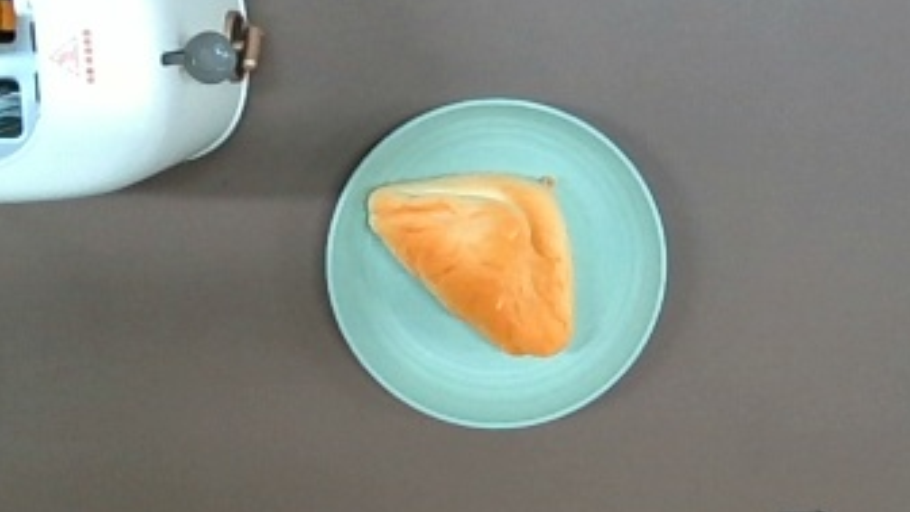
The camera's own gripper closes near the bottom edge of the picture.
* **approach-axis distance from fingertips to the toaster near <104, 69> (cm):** 30.4
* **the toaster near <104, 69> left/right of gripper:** left
